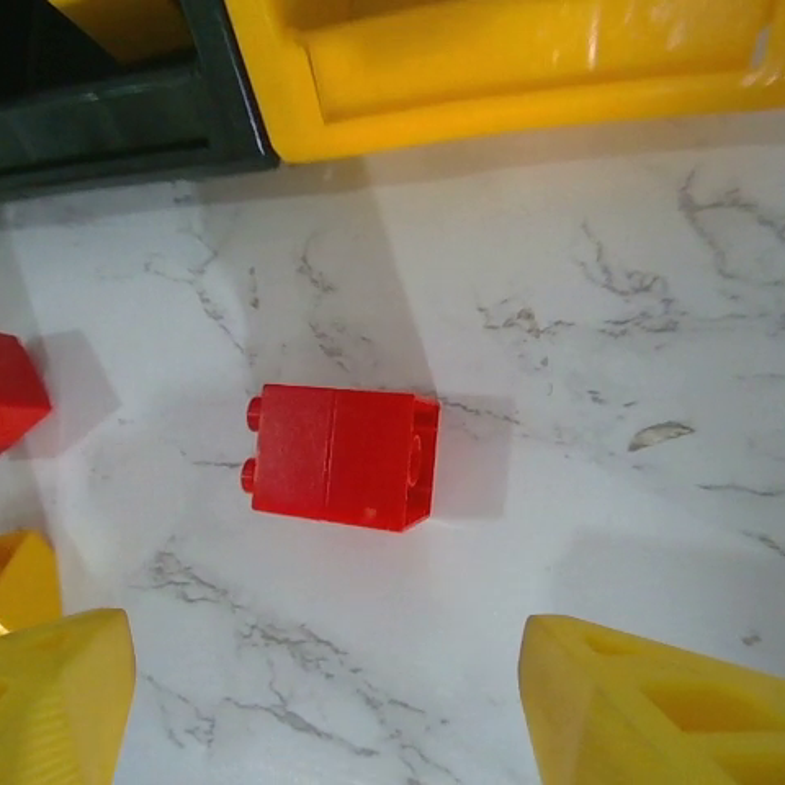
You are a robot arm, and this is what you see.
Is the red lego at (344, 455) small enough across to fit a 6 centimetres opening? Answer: yes
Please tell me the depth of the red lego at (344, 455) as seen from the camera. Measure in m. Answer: 0.150 metres, roughly.
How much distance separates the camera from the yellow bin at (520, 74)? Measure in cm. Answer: The camera is 13.8 centimetres from the yellow bin at (520, 74).
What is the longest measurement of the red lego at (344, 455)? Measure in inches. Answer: It comes to about 1.9 inches.
